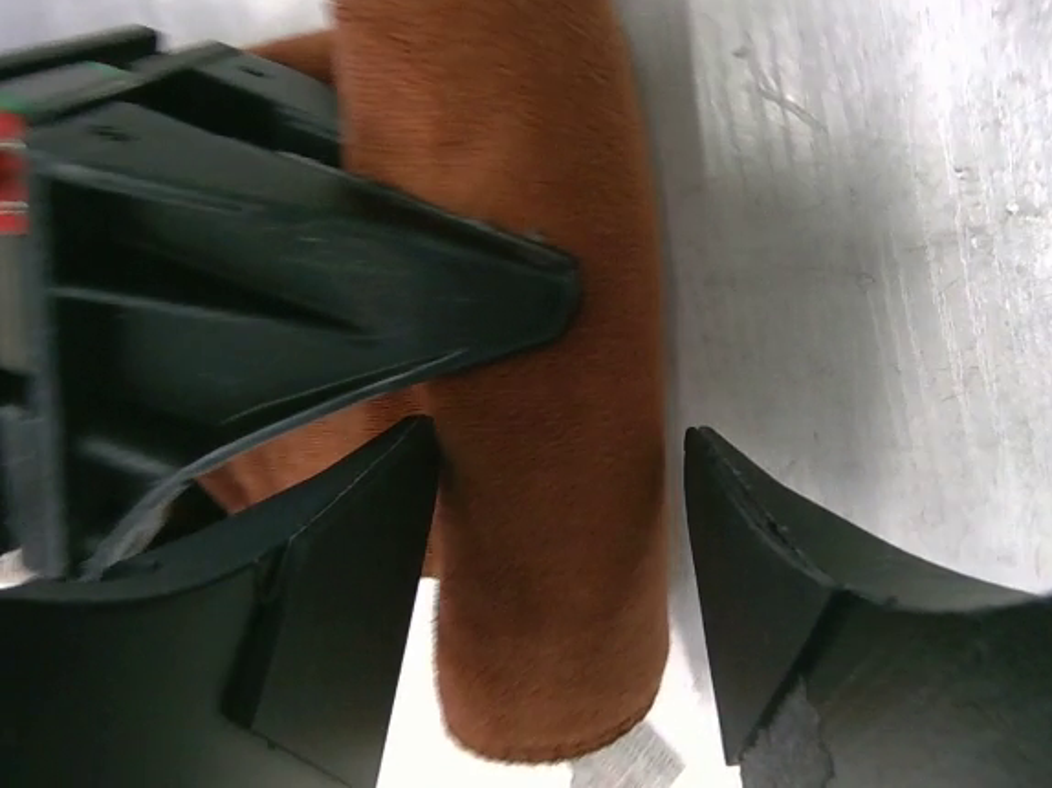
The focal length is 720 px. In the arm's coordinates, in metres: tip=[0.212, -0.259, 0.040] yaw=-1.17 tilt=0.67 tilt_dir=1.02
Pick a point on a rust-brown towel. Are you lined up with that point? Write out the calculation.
Rust-brown towel: at (479, 72)
Going straight down, the gripper lands at: (558, 439)
Offset right in the picture ≈ -0.006 m
Offset up in the picture ≈ 0.071 m
Picture right, in the arm's axes = (cos(yaw), sin(yaw)) = (cos(-1.17), sin(-1.17)) = (0.390, -0.921)
Picture up, in the arm's axes = (-sin(yaw), cos(yaw)) = (0.921, 0.390)
Move = offset right * picture right + offset up * picture up = -0.006 * (0.390, -0.921) + 0.071 * (0.921, 0.390) = (0.063, 0.033) m
Target = tip + move = (0.212, -0.259) + (0.063, 0.033) = (0.275, -0.226) m
Length of the move = sqrt(0.063^2 + 0.033^2) = 0.071 m
Lined up (within 0.02 m)? 0.071 >= 0.02, so no
